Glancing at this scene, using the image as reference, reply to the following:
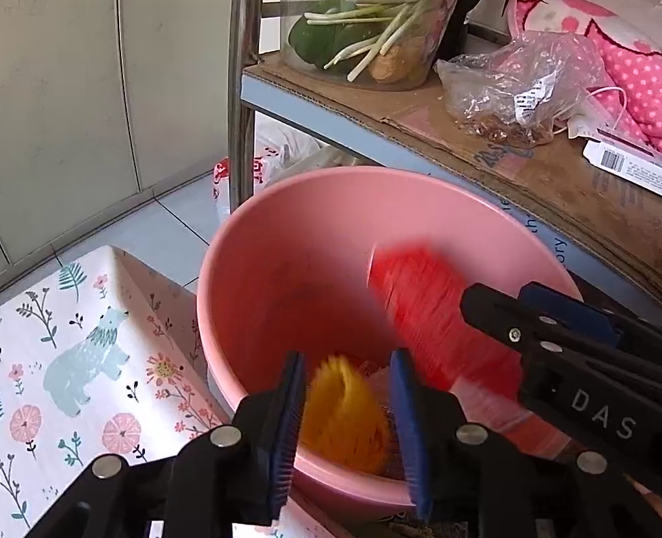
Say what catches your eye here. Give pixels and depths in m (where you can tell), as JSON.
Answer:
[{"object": "cardboard-lined shelf", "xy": [547, 171], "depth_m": 0.318}, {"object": "pink plastic basin", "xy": [328, 176], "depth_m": 0.266}, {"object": "steel post", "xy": [250, 15], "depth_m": 0.403}, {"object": "plastic bag", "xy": [515, 87], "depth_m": 0.293}, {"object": "blurred red box", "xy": [431, 313]}]

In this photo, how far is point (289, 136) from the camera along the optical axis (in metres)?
0.87

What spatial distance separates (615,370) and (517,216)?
0.824ft

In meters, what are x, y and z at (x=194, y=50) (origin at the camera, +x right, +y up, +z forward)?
(-0.338, 0.524, 0.827)

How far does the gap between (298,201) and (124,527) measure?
228 millimetres

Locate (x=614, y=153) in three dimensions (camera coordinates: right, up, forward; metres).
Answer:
(0.300, 0.122, 0.334)

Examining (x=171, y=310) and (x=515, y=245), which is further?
(x=171, y=310)

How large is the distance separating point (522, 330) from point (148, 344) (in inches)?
6.99

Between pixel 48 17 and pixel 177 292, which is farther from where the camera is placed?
pixel 48 17

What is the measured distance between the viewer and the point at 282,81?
1.352 feet

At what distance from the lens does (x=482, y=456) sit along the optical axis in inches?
2.71

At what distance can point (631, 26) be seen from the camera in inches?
14.72

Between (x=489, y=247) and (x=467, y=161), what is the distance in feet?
0.28

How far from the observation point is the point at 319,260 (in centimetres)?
31.2

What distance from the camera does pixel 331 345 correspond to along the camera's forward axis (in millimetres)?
373

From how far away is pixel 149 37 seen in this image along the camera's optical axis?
0.72m

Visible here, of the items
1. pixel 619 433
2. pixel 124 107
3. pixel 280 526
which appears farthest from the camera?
pixel 124 107

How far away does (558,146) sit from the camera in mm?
364
